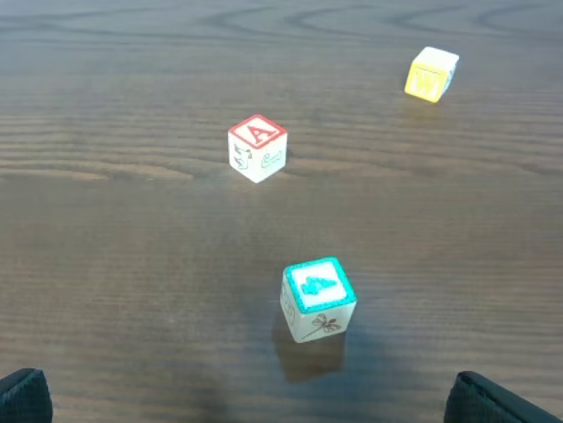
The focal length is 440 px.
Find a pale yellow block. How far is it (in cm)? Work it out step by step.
Location: (431, 74)
Edge pixels: (422, 99), (438, 50)
Apparent size = √((438 - 422)² + (99 - 50)²) = 52 px
Actual size ≈ 4.1 cm
Depth = focal length × actual size / apparent size = 440 × 4.1 / 52 = 34.7 cm
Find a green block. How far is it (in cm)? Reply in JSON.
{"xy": [318, 299], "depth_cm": 21.1}
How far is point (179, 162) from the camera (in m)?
0.322
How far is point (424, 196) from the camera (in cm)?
29.6
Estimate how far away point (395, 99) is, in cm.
37.0
